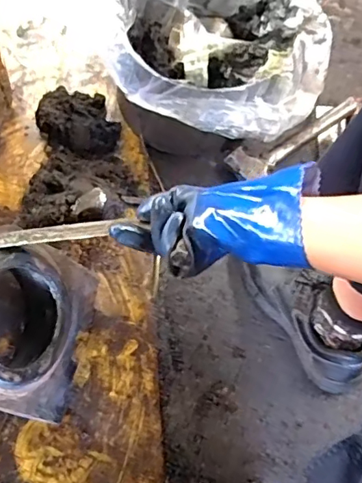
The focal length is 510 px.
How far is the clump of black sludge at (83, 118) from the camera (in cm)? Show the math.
Endpoints: (36, 124), (121, 124)
True size ≈ 15.0 cm
Apparent size = 121 − 36 = 85 px
Distance from the camera = focal length × true size / apparent size = 510 × 15.0 / 85 = 90.0 cm
